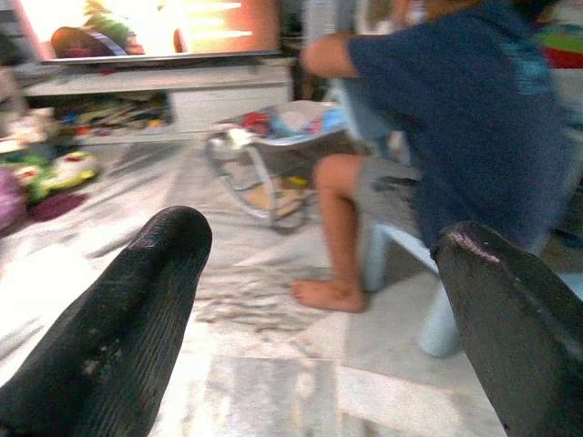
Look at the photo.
Need to know the nearer one: the spot at pixel [93, 248] or the spot at pixel [443, 265].
(A) the spot at pixel [93, 248]
(B) the spot at pixel [443, 265]
(B) the spot at pixel [443, 265]
The spot at pixel [285, 219] to the spot at pixel [443, 265], how far?
(A) 4.37 m
(B) 2.29 m
(C) 1.20 m
(C) 1.20 m
From where the camera is, is the spot at pixel [63, 240] the more distant one compared to the spot at pixel [215, 391]?
(A) No
(B) Yes
(B) Yes
